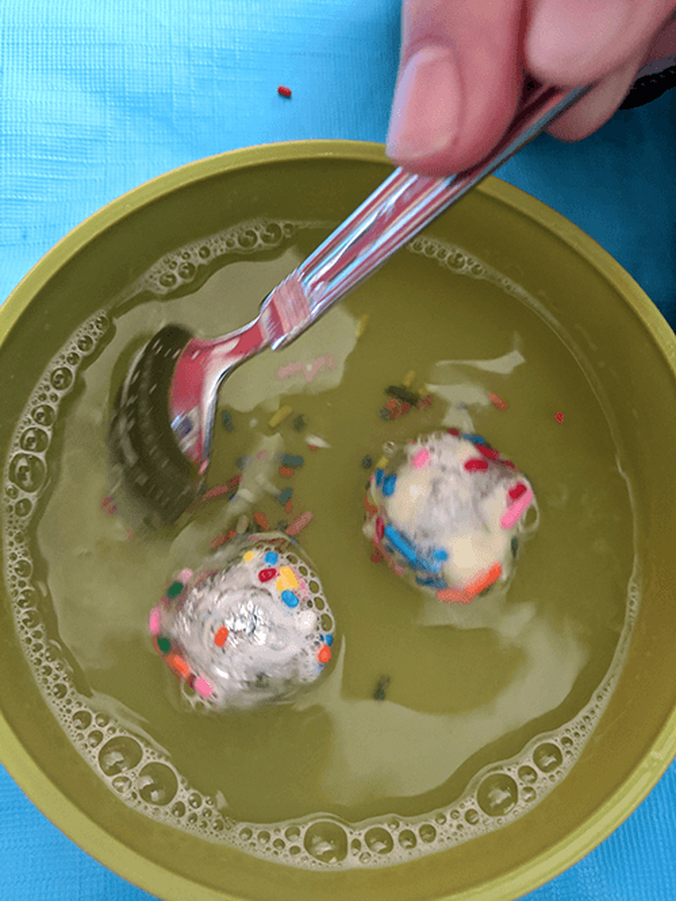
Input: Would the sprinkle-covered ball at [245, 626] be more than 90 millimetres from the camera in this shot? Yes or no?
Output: yes
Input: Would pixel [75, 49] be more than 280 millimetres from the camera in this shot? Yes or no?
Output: no
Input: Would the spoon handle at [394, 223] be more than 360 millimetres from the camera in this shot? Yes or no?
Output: no
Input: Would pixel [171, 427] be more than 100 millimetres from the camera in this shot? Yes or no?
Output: yes
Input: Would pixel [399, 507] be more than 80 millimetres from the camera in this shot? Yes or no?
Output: yes
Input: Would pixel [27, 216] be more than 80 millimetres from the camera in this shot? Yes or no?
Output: yes
